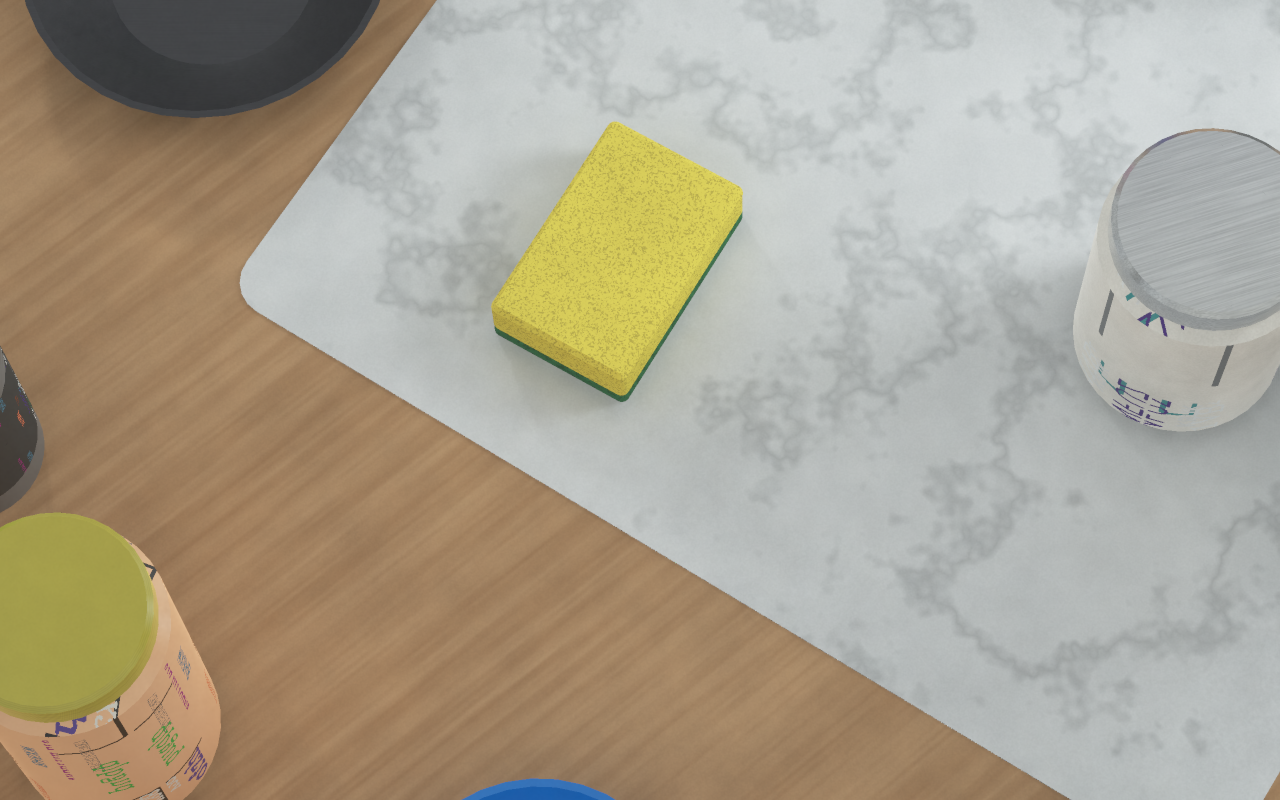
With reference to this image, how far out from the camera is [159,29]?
1389 millimetres

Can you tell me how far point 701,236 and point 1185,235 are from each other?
19.7 cm

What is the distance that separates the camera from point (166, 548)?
1316mm

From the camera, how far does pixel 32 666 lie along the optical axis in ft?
3.75

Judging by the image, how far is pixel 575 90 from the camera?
1.38 metres

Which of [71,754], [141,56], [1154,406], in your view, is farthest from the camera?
[141,56]

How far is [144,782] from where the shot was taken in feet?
4.04

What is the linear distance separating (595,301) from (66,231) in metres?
0.22

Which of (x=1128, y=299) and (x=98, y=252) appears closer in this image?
(x=1128, y=299)

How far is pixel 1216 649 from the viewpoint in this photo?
129.3 cm

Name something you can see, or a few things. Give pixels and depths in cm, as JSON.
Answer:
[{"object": "jar", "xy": [1185, 282], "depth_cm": 122.1}]

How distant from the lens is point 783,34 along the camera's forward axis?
1.39m

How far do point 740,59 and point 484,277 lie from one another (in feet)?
0.45

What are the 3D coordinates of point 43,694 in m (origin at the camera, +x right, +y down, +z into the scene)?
(-0.196, 0.097, 1.139)

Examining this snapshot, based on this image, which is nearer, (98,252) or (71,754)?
(71,754)

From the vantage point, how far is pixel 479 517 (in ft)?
4.33

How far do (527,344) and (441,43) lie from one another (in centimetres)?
13.8

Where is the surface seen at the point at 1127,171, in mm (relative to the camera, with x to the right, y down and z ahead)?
(174, -82, 1238)
